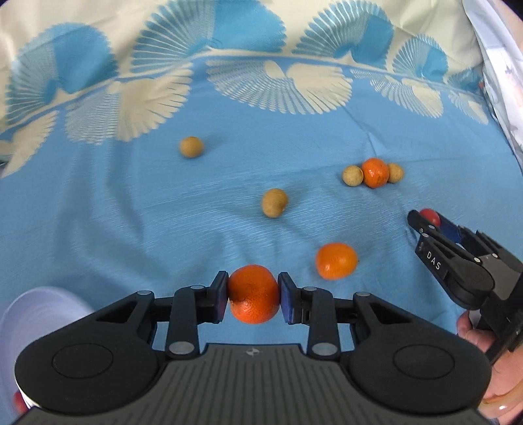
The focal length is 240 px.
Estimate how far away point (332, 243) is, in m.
0.213
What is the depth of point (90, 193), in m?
0.240
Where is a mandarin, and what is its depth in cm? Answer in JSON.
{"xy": [253, 293], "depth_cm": 12.8}
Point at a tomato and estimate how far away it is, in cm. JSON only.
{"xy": [430, 216], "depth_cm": 21.5}
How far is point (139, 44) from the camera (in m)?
0.296
